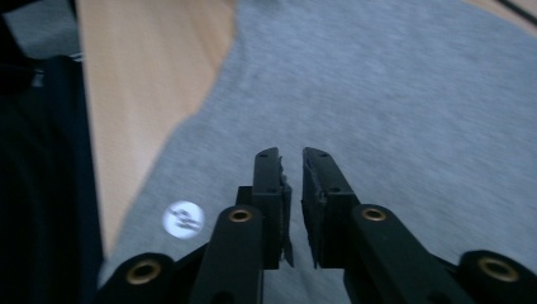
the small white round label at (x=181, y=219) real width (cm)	2.1
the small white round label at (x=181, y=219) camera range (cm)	13.9
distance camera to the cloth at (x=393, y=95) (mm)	169
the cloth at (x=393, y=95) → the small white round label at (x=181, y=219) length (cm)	14.2
